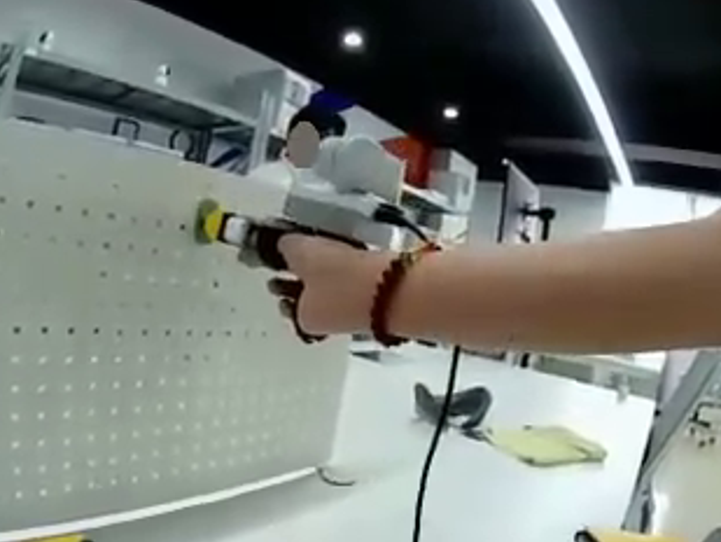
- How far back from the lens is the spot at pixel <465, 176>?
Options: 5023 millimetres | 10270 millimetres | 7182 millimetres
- 5023 millimetres
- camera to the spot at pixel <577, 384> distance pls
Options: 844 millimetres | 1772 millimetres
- 1772 millimetres
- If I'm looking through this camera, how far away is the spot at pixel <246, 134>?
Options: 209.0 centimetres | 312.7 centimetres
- 312.7 centimetres
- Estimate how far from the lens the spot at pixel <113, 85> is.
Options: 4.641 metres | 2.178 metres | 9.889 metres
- 2.178 metres
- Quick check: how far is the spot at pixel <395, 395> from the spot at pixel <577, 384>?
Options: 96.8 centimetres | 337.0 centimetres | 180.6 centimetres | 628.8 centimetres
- 96.8 centimetres
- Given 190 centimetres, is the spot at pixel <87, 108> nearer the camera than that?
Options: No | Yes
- No
